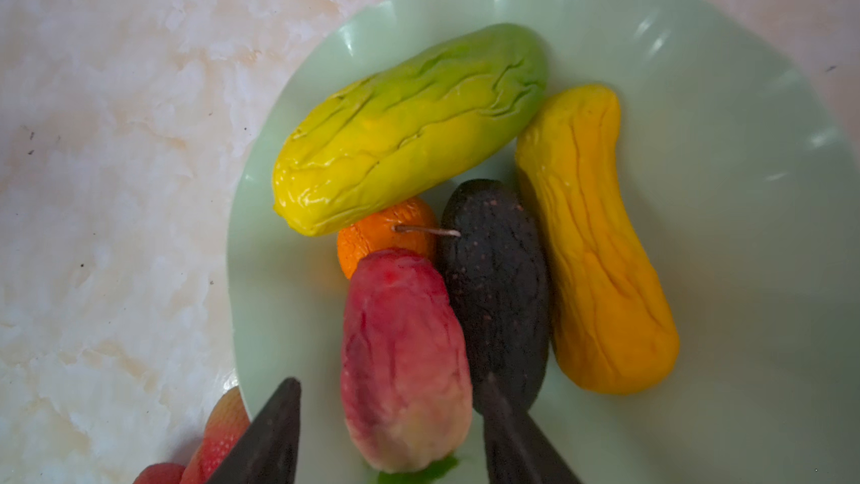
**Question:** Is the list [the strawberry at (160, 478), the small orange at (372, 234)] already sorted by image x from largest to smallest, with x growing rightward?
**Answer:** no

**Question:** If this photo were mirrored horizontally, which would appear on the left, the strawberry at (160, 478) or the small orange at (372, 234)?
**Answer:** the small orange

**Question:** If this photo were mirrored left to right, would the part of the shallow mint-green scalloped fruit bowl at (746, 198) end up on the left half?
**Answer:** yes

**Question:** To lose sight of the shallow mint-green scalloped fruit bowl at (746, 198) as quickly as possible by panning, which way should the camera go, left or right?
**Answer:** left

